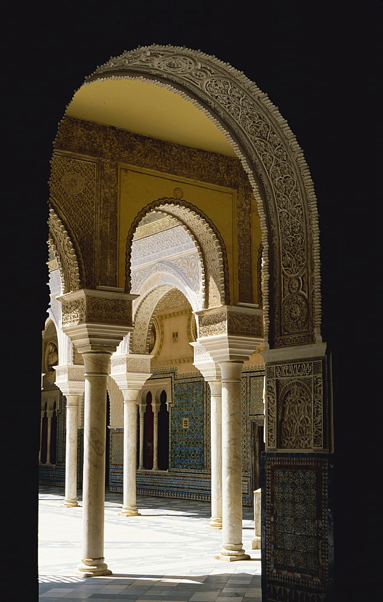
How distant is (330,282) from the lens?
176 inches

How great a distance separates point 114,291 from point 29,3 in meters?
4.09

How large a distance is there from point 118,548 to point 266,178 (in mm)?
5526

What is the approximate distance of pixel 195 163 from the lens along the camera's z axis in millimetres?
7930

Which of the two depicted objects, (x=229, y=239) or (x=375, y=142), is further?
(x=229, y=239)

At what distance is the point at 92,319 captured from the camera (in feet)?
22.8

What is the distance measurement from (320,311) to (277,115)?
4.12 ft

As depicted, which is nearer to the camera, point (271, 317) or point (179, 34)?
point (179, 34)

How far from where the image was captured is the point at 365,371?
4.42 metres

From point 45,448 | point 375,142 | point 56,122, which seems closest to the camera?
point 56,122

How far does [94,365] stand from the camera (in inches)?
278

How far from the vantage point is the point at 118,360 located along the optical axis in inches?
463

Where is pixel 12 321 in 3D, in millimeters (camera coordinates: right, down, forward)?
(-725, 82, 2924)

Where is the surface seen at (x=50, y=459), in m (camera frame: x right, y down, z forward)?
(-3.66, 4.11, 18.66)

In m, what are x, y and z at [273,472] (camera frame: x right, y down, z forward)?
(0.52, 1.08, 4.53)

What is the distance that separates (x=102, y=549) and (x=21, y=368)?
4.37 meters

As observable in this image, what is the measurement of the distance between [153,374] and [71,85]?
1306 cm

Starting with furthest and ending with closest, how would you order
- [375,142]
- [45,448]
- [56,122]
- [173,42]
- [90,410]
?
[45,448]
[90,410]
[375,142]
[173,42]
[56,122]

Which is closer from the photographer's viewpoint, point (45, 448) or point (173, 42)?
point (173, 42)

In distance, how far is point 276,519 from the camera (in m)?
4.46

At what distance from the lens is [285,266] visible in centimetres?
474

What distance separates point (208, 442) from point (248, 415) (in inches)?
45.4

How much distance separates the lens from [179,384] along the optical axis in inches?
600
